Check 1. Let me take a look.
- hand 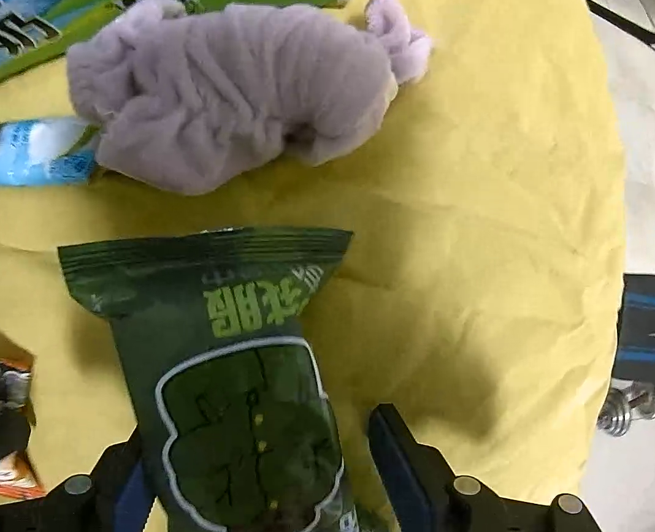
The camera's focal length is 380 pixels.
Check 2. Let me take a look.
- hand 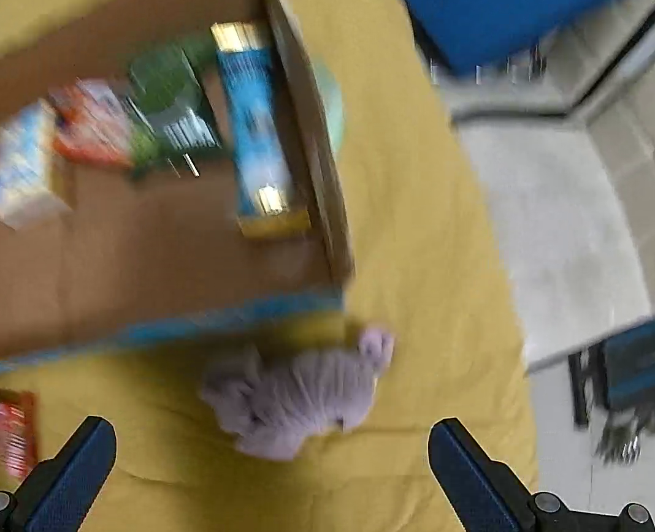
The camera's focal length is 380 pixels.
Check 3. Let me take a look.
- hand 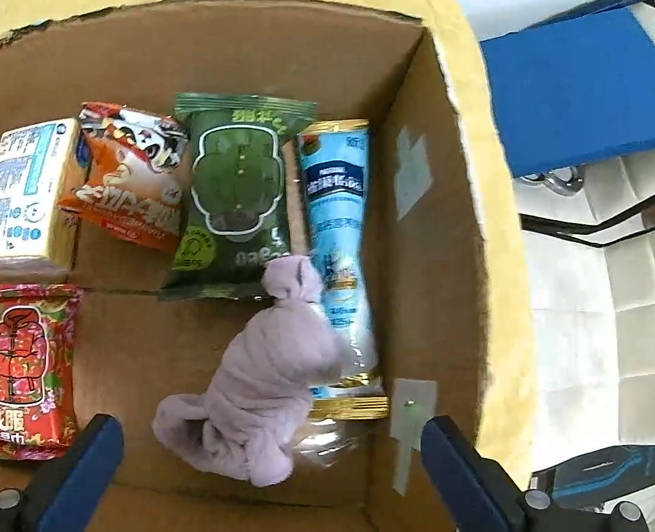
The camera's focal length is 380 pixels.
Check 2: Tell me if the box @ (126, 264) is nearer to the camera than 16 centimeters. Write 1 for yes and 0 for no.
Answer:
0
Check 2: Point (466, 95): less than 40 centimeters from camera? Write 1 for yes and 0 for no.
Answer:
0
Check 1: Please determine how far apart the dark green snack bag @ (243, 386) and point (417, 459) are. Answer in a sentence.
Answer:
In the real scene, the dark green snack bag @ (243, 386) and point (417, 459) are separated by 4.3 centimeters, point to point.
